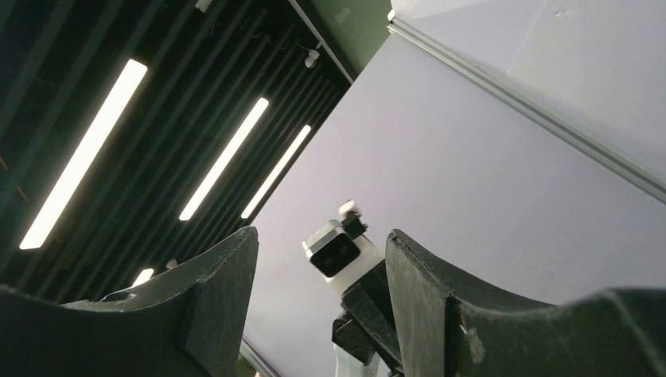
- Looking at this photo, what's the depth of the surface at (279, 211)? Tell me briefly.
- The surface at (279, 211) appears at a camera distance of 105 centimeters.
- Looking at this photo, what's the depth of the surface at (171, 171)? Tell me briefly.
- The surface at (171, 171) appears at a camera distance of 234 centimeters.
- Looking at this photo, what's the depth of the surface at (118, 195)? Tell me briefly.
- The surface at (118, 195) appears at a camera distance of 207 centimeters.
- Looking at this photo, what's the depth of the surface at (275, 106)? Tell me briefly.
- The surface at (275, 106) appears at a camera distance of 274 centimeters.
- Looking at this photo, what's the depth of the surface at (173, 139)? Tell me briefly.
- The surface at (173, 139) appears at a camera distance of 216 centimeters.
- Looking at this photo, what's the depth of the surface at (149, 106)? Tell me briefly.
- The surface at (149, 106) appears at a camera distance of 186 centimeters.
